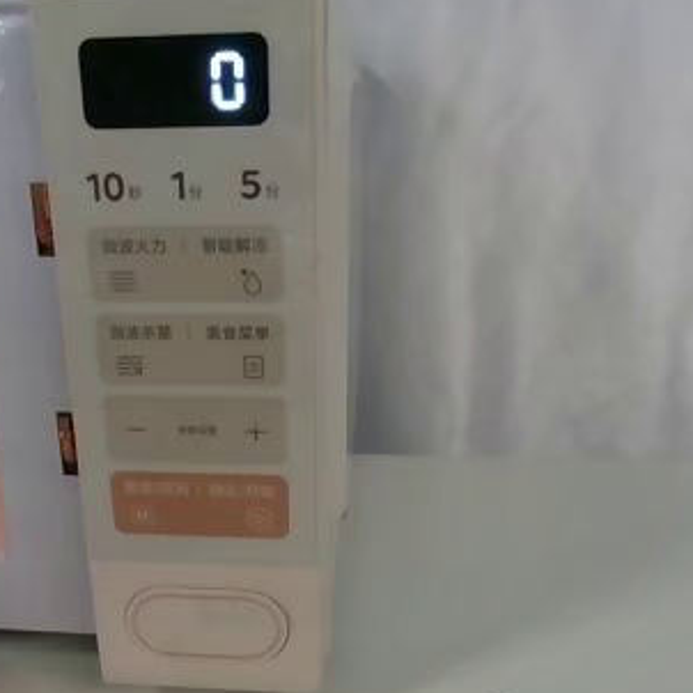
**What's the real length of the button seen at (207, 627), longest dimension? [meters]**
About 0.06 m.

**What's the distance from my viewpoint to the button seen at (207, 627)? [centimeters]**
About 32 cm.

